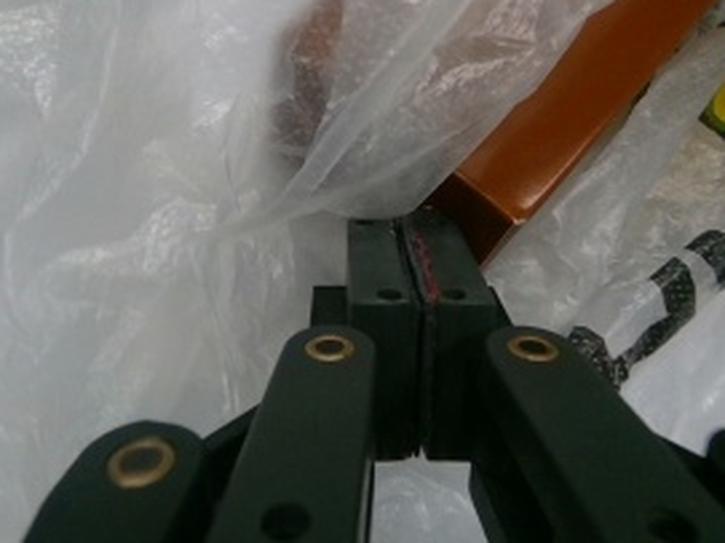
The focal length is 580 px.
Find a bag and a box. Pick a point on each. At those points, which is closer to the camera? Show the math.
Bag: at (105, 169), depth ≈ 14.8 cm
Box: at (605, 89), depth ≈ 11.3 cm
Comparison: 11.3 < 14.8
Answer: box
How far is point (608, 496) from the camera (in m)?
0.050
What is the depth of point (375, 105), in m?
0.107
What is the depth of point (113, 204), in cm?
14.5
